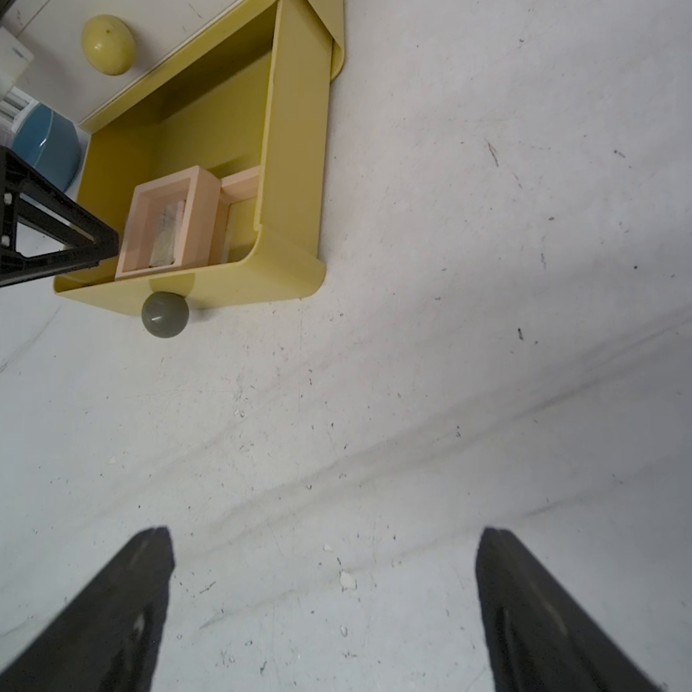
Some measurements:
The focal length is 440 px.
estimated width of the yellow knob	0.028 metres
